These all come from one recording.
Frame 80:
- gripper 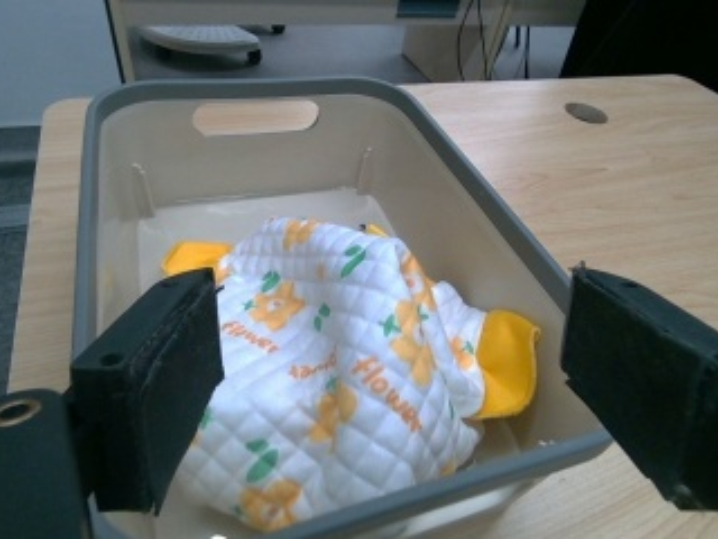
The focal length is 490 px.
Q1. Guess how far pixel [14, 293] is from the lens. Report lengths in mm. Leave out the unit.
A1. 967

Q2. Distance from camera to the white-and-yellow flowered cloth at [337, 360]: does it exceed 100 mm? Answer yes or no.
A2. Yes.

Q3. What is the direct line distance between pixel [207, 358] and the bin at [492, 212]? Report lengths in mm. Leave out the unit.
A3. 193

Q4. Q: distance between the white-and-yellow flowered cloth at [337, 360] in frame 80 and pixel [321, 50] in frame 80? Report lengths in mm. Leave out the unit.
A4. 1994

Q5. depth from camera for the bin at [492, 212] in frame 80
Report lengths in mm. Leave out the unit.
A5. 250

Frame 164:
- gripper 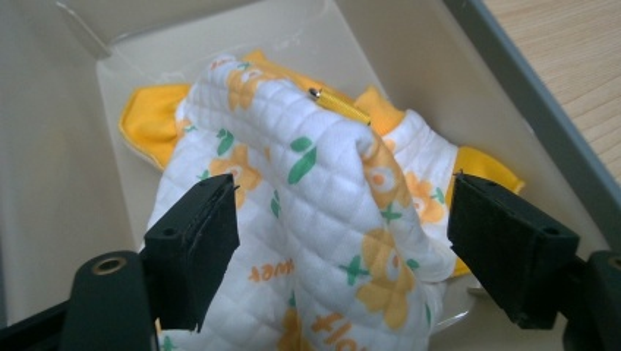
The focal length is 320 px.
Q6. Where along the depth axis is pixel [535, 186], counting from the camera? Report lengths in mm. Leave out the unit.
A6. 122

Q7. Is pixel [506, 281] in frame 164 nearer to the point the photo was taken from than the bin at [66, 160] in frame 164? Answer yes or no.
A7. Yes.

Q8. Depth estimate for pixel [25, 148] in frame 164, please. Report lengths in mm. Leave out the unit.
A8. 125

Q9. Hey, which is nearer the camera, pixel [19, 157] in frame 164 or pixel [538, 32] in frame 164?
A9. pixel [19, 157] in frame 164

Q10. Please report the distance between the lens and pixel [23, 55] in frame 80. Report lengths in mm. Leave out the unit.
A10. 1148

